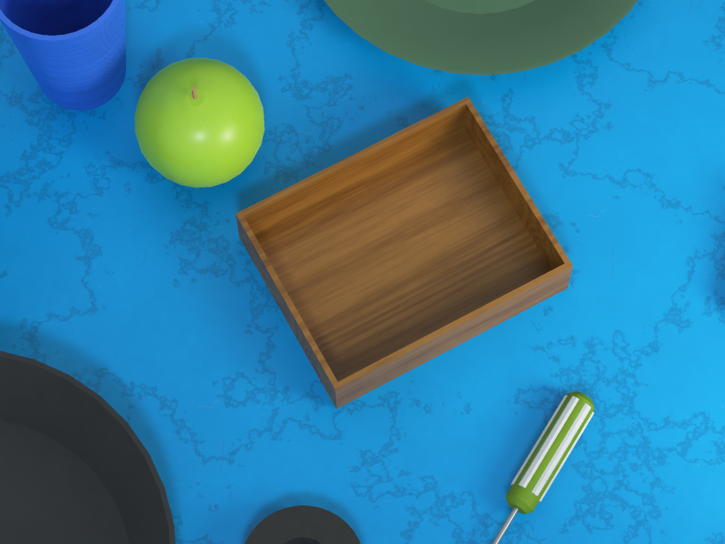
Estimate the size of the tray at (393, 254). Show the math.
True span ≈ 15.1 cm
Edge pixels: (282, 313), (523, 187)
Apparent span = √((523 - 282)² + (313 - 187)²) = 272 px
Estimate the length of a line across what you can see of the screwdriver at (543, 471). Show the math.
True span ≈ 1.8 cm
Edge pixels: (525, 461), (554, 478)
Apparent span = √((554 - 525)² + (478 - 461)²) = 34 px
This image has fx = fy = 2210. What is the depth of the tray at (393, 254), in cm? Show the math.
Depth = focal length × true span / apparent span = 2210 × 15.1 / 272 = 122.7 cm
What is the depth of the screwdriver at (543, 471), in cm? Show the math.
Depth = focal length × true span / apparent span = 2210 × 1.8 / 34 = 117.0 cm
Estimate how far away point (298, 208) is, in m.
1.26
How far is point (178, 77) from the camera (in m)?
1.23
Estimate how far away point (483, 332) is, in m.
1.24
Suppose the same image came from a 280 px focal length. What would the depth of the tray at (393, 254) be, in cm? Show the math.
Depth = focal length × true span / apparent span = 280 × 15.1 / 272 = 15.5 cm
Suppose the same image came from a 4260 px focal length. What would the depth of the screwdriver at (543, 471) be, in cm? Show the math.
Depth = focal length × true span / apparent span = 4260 × 1.8 / 34 = 225.5 cm
